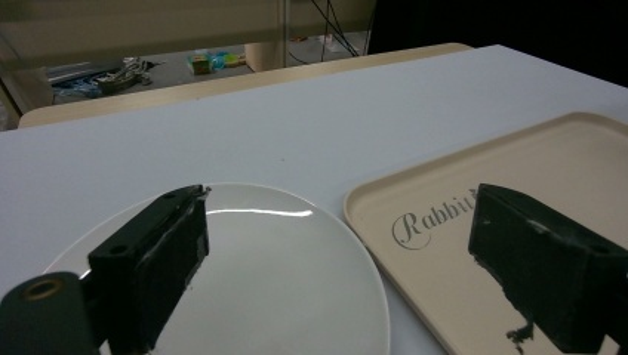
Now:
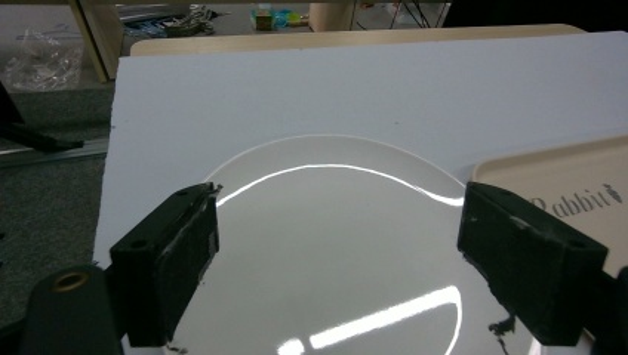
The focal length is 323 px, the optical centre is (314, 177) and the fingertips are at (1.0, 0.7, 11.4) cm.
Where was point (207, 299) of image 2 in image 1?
out of view
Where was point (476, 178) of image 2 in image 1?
[346, 206]
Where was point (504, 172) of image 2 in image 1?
[376, 194]
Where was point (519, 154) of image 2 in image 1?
[391, 174]
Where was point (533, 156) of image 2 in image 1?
[406, 173]
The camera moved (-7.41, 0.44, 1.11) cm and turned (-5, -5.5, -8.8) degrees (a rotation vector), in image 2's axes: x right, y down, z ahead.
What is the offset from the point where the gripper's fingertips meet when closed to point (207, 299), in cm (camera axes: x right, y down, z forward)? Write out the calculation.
In image 1: out of view, so can't triangulate
Depth by eye ≈ 16.6 cm
Right of the camera = (x - centre x) × depth / focal length = (207 - 314) × 16.6 / 323 = -5.5 cm
Down from the camera = (y - centre y) × depth / focal length = (299 - 177) × 16.6 / 323 = 6.3 cm
Offset = (right, down, depth) - fingertips = (-5.5, 6.3, 16.6) - (1.0, 0.7, 11.4) = (-6.5, 5.6, 5.2) cm
Would the fingertips close on that exact spot? no
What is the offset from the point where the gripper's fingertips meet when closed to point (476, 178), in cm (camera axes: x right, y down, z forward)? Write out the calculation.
In image 1: (346, 206)
Lens distortion: small
Without the rotation = (346, 206) rotated by (5, 5.5, 8.8) degrees = (375, 185)
Disparity in x = 375 - 476 = -101 px
Pixels from centre = 375 - 314 = 61 px
Depth = (focal length × move right - pixels from centre × move ahead) / disparity = (323 × (-7.41) - 61 × 1.11) / (-101) = (-2393.43 - 67.71) / (-101) = -2461.14 / (-101) = 24.4 cm
Right of the camera = (x - centre x) × depth / focal length = (476 - 314) × 24.4 / 323 = 12.2 cm
Down from the camera = (y - centre y) × depth / focal length = (178 - 177) × 24.4 / 323 = 0.1 cm
Offset = (right, down, depth) - fingertips = (12.2, 0.1, 24.4) - (1.0, 0.7, 11.4) = (11.2, -0.6, 13.0) cm
Would the fingertips close on that exact spot? no
